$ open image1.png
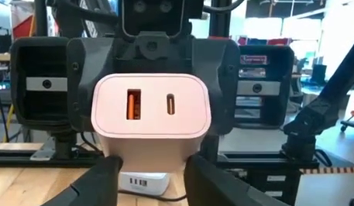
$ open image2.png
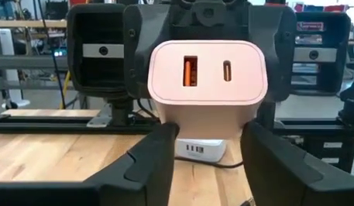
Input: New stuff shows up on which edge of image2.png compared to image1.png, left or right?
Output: left
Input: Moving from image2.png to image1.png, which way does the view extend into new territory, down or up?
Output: up
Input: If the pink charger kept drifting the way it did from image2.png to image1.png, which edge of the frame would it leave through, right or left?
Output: left
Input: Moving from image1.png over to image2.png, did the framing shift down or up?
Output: down
